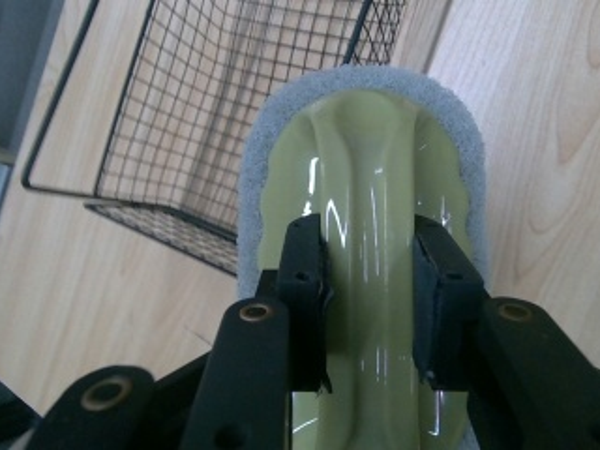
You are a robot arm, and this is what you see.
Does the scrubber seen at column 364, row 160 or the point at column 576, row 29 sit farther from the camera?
point at column 576, row 29
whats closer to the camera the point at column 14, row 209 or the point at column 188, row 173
point at column 188, row 173
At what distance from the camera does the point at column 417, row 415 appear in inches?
3.4
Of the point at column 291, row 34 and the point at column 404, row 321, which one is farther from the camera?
point at column 291, row 34
